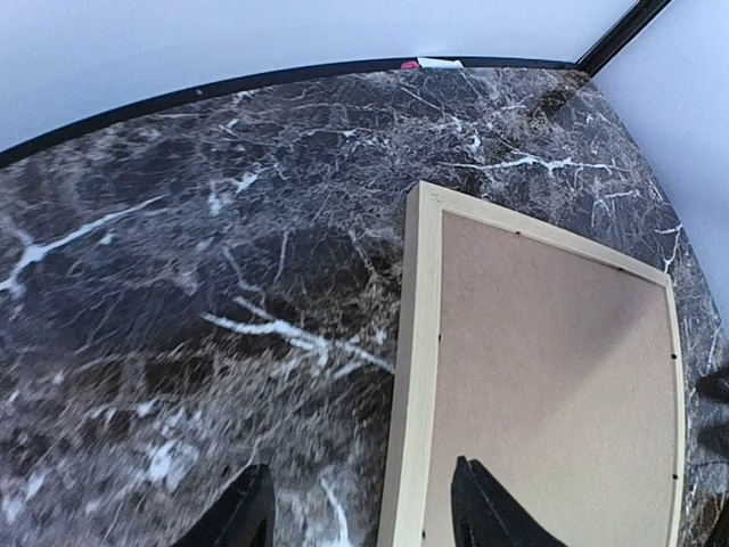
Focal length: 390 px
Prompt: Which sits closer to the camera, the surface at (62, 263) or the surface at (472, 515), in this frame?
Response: the surface at (472, 515)

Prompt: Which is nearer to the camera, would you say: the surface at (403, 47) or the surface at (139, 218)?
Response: the surface at (139, 218)

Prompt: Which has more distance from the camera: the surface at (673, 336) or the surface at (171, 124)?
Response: the surface at (673, 336)

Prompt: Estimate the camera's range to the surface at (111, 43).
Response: around 20.9 cm

